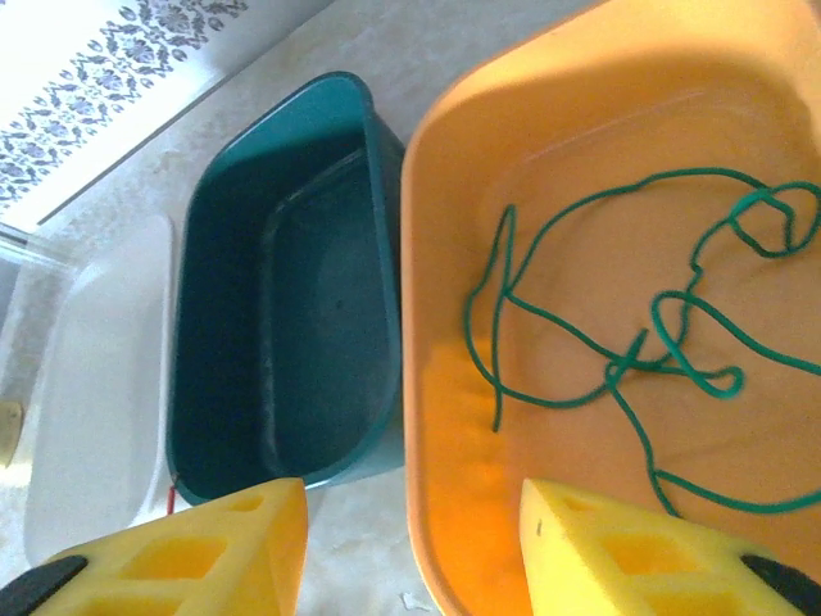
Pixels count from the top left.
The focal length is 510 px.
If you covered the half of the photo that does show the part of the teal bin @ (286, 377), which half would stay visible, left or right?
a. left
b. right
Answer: b
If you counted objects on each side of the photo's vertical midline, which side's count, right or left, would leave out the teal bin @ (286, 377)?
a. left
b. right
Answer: b
